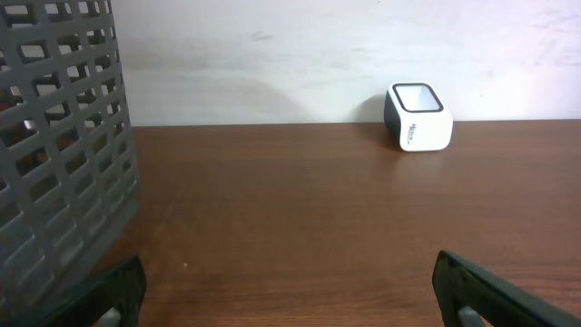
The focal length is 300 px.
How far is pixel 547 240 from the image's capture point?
1.088 feet

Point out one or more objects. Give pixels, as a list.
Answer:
- tall grey mesh basket (55,154)

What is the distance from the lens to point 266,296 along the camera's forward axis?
277mm

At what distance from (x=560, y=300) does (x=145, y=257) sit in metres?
0.408

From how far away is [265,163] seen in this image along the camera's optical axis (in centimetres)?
48.7

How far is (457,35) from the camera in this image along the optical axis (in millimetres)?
546

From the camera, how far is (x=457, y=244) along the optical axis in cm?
32.9

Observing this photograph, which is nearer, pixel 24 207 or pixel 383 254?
pixel 24 207

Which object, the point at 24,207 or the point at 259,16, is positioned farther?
the point at 259,16

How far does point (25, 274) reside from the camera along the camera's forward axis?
0.218 metres

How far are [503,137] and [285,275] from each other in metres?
0.512

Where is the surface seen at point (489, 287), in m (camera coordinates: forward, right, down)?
(0.070, 0.047, 0.029)

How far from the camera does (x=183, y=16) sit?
528 mm

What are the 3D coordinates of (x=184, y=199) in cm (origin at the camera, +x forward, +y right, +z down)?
(40.7, -14.7, 4.8)

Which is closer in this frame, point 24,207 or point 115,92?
point 24,207

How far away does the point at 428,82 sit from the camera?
0.588 meters

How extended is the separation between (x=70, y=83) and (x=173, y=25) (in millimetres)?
349

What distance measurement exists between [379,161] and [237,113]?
1.007 feet
